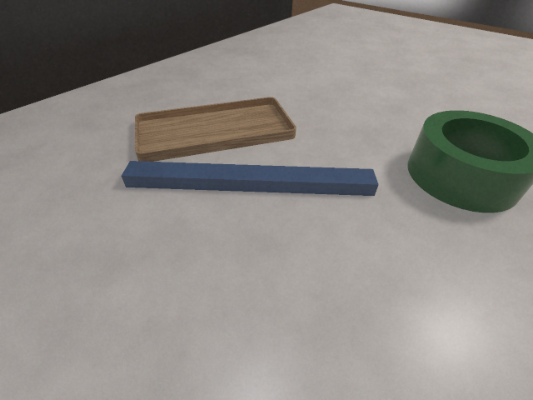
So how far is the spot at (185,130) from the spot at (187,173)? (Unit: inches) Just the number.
4

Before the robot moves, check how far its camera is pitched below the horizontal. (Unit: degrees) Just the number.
44

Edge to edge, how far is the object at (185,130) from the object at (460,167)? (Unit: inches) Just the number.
5

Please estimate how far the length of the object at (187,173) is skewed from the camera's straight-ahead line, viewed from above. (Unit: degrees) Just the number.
89

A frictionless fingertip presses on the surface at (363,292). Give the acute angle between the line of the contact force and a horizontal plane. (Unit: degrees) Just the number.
90

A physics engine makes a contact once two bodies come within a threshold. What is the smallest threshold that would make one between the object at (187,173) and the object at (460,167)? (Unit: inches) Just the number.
2

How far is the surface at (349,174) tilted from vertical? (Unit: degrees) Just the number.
90

